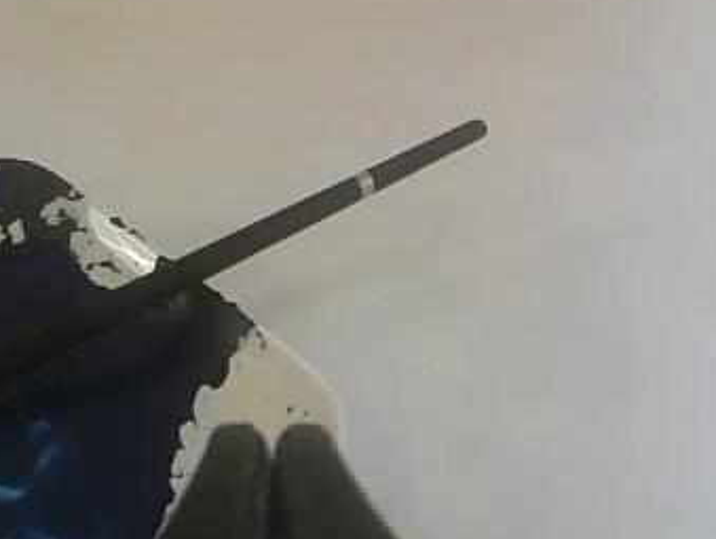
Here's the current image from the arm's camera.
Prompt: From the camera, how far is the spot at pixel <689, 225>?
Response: About 44.0 cm.

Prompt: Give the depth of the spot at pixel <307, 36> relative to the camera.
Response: I'd estimate 58.6 cm.

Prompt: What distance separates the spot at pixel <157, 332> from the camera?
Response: Somewhere near 36.9 cm.

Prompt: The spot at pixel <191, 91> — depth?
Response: Somewhere near 53.6 cm.

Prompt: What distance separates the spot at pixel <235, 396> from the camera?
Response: 34.0 cm from the camera.

